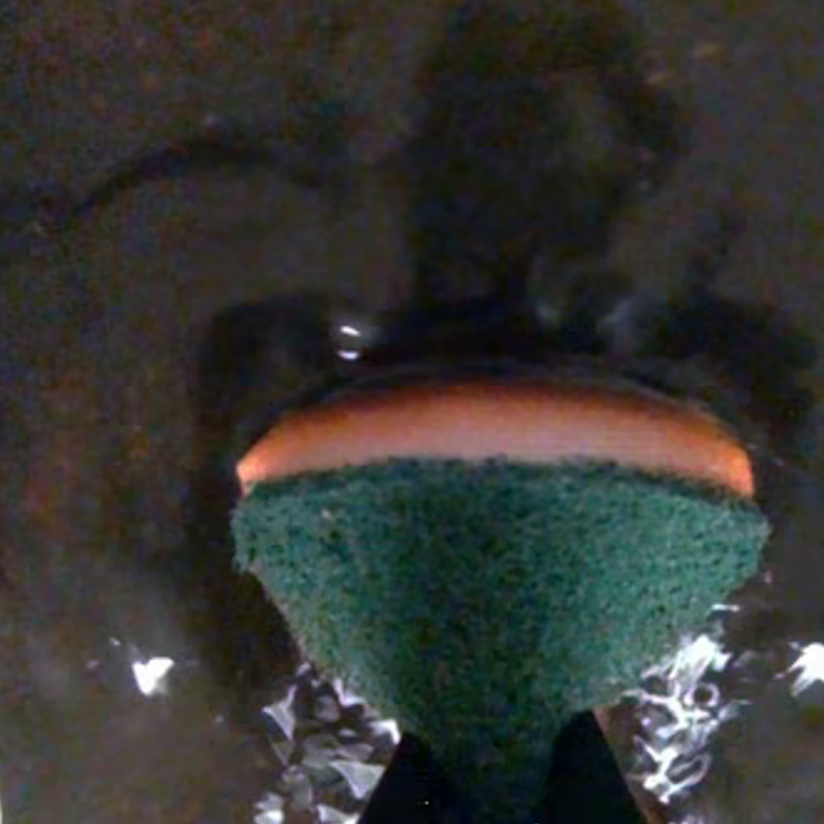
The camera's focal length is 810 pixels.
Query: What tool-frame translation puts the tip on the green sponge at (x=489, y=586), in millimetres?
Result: left 1, up 27 and back 10
